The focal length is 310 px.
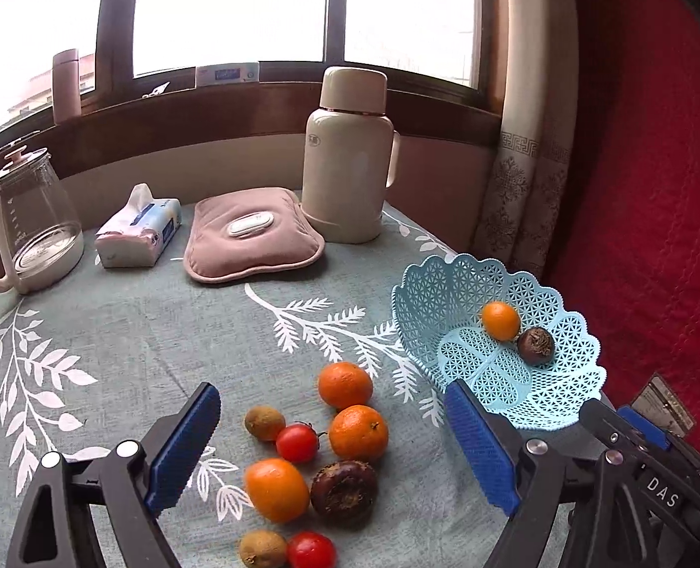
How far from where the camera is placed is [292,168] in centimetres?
62.7

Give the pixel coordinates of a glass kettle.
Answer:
(30, 220)

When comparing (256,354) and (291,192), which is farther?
(291,192)

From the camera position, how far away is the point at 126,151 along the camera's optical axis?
17.29 inches

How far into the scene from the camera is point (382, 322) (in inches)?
12.08

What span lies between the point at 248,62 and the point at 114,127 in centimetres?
28.9

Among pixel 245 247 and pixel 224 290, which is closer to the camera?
pixel 224 290

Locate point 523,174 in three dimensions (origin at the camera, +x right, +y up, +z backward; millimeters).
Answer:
(517, 327, -767)

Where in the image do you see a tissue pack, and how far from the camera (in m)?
[138, 232], 0.322 m

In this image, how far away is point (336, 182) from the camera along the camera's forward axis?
396mm

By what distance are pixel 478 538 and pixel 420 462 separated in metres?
0.07

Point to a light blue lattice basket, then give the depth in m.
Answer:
(560,395), 0.220 m

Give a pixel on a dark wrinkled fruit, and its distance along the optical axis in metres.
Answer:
[536,346], 0.262 metres

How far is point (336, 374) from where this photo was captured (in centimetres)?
21.1

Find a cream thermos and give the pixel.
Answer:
(348, 155)

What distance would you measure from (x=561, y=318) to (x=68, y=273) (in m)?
0.66

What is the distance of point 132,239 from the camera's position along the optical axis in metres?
0.32

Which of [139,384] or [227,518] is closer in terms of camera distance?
[227,518]

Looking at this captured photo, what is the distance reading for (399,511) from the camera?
0.519ft

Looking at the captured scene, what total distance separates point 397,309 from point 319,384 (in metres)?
0.09

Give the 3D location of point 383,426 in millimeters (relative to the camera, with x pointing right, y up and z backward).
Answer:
(23, -94, -186)

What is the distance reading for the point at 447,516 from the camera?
0.507 ft
